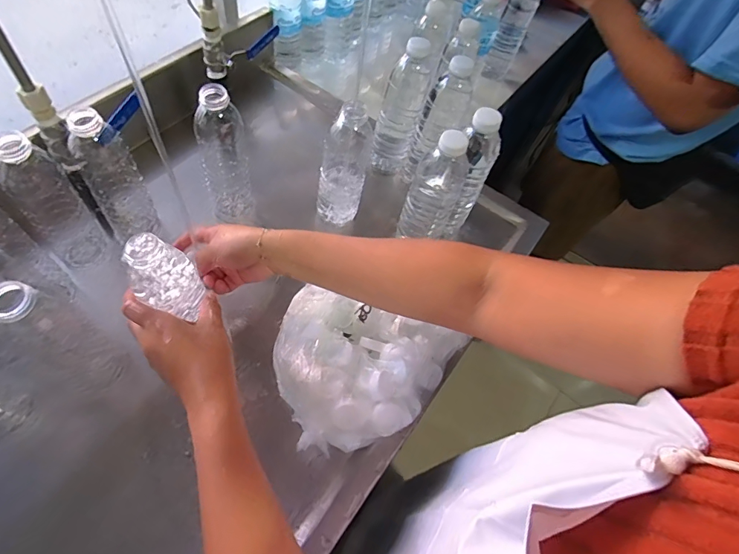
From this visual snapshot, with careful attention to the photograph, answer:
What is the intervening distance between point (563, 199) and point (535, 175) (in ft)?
0.264

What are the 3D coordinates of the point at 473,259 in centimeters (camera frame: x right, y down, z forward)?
(9.3, -1.7, 39.0)

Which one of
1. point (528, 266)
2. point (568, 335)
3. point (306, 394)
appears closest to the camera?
point (568, 335)

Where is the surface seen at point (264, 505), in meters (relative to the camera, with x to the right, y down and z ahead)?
(-0.083, 0.177, 0.324)

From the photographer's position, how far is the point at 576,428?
1.001 feet

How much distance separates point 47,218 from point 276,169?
22.30 inches

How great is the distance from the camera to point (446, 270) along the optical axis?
39.4 centimetres

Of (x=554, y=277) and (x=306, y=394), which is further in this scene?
(x=306, y=394)

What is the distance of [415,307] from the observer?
418mm

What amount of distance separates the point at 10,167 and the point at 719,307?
58.4cm

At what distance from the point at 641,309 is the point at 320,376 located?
275mm

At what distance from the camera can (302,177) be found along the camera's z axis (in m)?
0.992

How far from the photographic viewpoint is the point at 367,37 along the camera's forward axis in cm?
96.3

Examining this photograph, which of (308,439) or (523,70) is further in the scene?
(523,70)

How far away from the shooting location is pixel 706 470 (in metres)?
0.224

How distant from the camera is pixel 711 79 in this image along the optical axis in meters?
0.612

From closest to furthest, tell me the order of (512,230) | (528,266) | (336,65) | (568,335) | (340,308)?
(568,335)
(528,266)
(340,308)
(512,230)
(336,65)

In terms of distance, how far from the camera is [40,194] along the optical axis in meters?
0.413

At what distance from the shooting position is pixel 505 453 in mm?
354

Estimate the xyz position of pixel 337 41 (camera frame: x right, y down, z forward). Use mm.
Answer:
(-72, -509, 873)

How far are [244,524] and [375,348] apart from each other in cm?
23.5

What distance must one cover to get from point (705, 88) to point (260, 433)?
0.760 metres

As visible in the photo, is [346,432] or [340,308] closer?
[346,432]
